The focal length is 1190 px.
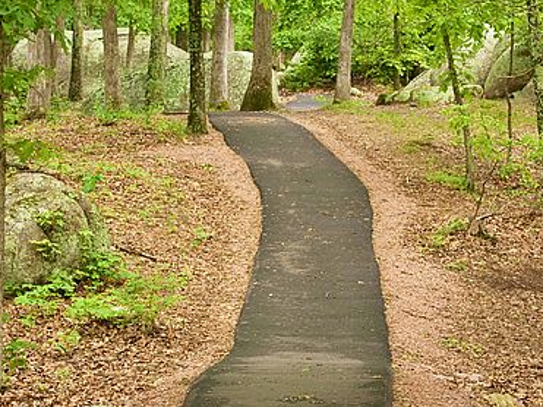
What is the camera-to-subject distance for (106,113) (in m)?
29.2

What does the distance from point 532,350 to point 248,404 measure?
509cm

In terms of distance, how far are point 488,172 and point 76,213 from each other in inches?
419

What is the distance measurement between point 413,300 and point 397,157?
9.77m

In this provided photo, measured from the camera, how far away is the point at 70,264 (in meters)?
17.0

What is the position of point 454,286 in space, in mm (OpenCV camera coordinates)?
(2879, 1303, 18651)

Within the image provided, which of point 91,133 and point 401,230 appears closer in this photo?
point 401,230

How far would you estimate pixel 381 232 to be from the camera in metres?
21.2

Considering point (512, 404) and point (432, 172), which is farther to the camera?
point (432, 172)

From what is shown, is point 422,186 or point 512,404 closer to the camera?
point 512,404

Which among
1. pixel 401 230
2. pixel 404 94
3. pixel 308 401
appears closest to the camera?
pixel 308 401

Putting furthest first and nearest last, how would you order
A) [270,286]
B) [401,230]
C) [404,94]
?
1. [404,94]
2. [401,230]
3. [270,286]

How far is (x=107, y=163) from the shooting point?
953 inches

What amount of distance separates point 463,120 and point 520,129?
26.0ft

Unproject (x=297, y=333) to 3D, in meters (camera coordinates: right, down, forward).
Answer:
(0.35, 1.73, 15.75)

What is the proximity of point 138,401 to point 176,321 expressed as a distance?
11.2ft

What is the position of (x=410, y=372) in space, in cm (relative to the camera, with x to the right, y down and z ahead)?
(166, 202, 1409)

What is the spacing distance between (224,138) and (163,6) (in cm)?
391

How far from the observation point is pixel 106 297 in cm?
1622

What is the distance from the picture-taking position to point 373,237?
68.3ft

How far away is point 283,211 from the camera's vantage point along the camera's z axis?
73.2 ft

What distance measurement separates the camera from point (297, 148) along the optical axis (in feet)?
89.7

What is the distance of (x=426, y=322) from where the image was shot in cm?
1671
